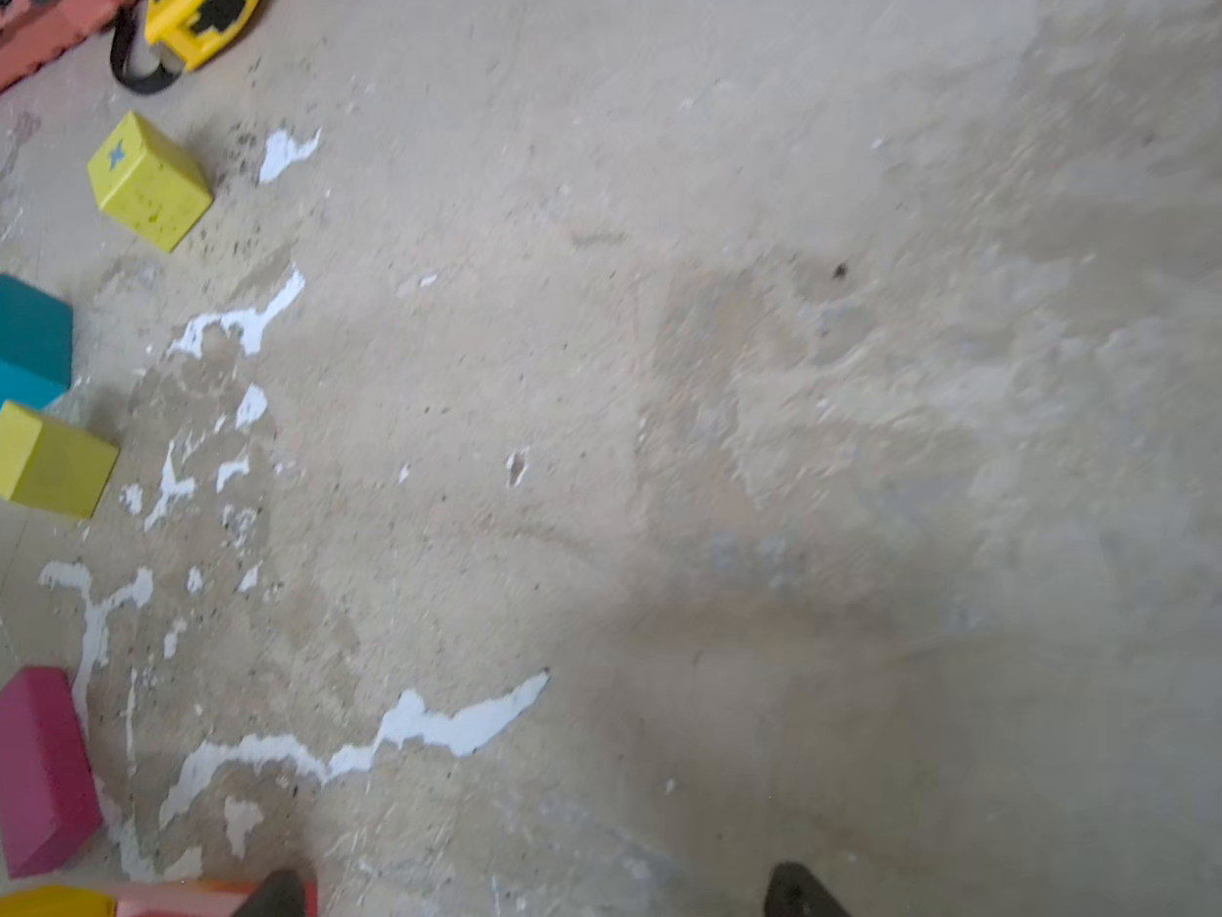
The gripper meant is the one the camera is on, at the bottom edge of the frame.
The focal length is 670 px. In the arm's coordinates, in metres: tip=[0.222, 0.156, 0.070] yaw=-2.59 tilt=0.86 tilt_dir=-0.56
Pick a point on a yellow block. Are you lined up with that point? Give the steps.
Yellow block: pixel (44, 464)
Where the gripper would land if lowered straight down: (649, 846)
Offset right in the picture ≈ -0.211 m
Offset up in the picture ≈ 0.111 m
Picture right, in the arm's axes = (cos(yaw), sin(yaw)) = (cos(-2.59), sin(-2.59)) = (-0.852, -0.524)
Picture up, in the arm's axes = (-sin(yaw), cos(yaw)) = (0.524, -0.852)
Move = offset right * picture right + offset up * picture up = -0.211 * (-0.852, -0.524) + 0.111 * (0.524, -0.852) = (0.238, 0.016) m
Goal = tip + move = (0.222, 0.156) + (0.238, 0.016) = (0.460, 0.172) m
Distance to move = sqrt(0.238^2 + 0.016^2) = 0.239 m
Lined up (within 0.02 m)? 0.239 >= 0.02, so no
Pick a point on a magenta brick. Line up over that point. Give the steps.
Magenta brick: pixel (44, 799)
Where the gripper would land if lowered straight down: (649, 846)
Offset right in the picture ≈ -0.199 m
Offset up in the picture ≈ 0.004 m
Picture right, in the arm's axes = (cos(yaw), sin(yaw)) = (cos(-2.59), sin(-2.59)) = (-0.852, -0.524)
Picture up, in the arm's axes = (-sin(yaw), cos(yaw)) = (0.524, -0.852)
Move = offset right * picture right + offset up * picture up = -0.199 * (-0.852, -0.524) + 0.004 * (0.524, -0.852) = (0.172, 0.101) m
Goal = tip + move = (0.222, 0.156) + (0.172, 0.101) = (0.394, 0.257) m
Distance to move = sqrt(0.172^2 + 0.101^2) = 0.199 m
Already lined up (within 0.02 m)? 0.199 >= 0.02, so no
